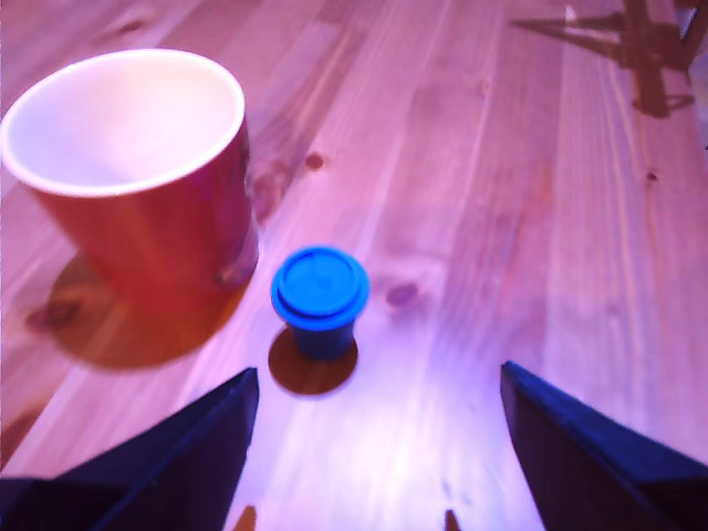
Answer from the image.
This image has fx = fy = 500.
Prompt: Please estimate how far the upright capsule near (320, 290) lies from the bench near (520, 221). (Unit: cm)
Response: 13.3 cm

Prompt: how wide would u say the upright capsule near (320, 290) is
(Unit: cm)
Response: 3.4 cm

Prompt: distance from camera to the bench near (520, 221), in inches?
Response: 10.3 in

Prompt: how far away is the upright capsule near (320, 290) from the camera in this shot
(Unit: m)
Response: 0.178 m

